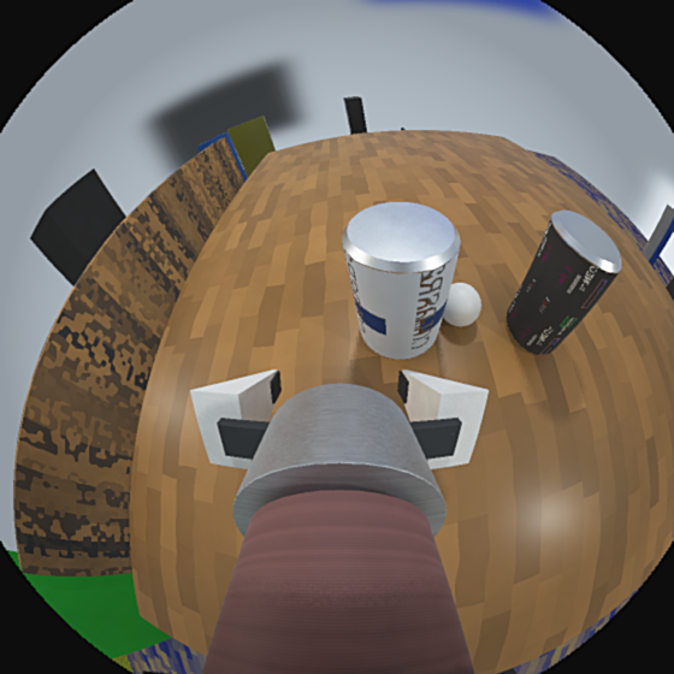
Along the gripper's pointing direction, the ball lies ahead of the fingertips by 2.9 centimeters.
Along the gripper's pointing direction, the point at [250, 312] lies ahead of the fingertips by 11.4 centimeters.
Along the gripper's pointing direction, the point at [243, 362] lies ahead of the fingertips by 6.8 centimeters.
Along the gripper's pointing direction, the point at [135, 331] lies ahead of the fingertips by 18.6 centimeters.
